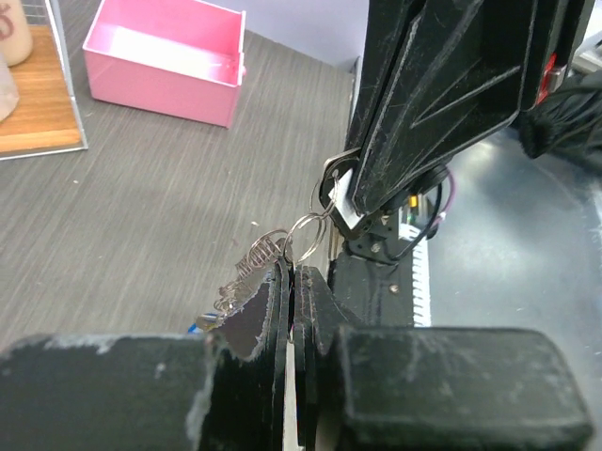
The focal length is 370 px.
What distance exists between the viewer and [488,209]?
0.581m

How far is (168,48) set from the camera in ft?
1.689

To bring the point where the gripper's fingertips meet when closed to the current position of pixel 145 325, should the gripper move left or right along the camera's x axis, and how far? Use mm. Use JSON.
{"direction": "left", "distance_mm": 141}

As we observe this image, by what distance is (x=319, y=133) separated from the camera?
21.23 inches

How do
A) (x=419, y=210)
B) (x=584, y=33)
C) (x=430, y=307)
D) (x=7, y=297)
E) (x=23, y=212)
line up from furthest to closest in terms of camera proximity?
(x=419, y=210), (x=430, y=307), (x=23, y=212), (x=7, y=297), (x=584, y=33)

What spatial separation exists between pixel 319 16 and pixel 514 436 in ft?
2.187

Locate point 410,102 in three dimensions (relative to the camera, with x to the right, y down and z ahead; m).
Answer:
(0.037, -0.043, 0.126)

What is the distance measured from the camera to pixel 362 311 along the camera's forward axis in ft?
1.375

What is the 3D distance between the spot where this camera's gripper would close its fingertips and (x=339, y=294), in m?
0.281

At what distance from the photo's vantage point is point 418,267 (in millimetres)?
477

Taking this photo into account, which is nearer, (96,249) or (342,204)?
(342,204)

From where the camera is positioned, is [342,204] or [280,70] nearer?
[342,204]

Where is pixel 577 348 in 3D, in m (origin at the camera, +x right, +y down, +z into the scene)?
(0.376, 0.165, 0.499)

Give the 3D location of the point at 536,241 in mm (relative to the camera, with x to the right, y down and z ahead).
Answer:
(373, 22, 582)

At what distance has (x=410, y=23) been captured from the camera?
0.122 meters

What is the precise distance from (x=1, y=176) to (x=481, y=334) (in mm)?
457

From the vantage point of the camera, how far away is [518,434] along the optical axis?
29 mm

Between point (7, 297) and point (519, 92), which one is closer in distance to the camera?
point (519, 92)

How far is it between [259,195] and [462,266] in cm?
29.2

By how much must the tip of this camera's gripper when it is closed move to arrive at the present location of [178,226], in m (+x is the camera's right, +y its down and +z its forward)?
(-0.130, -0.019, 0.248)

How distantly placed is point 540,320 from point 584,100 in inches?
15.30

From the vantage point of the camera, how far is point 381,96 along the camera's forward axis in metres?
0.135

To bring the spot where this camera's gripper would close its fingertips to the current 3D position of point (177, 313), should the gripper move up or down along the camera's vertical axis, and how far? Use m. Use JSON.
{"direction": "down", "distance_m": 0.064}

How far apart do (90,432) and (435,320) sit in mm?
464

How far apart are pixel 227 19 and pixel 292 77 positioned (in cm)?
12.9

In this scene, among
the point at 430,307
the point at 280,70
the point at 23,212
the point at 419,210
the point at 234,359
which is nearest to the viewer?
the point at 234,359

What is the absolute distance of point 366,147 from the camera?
0.136 m
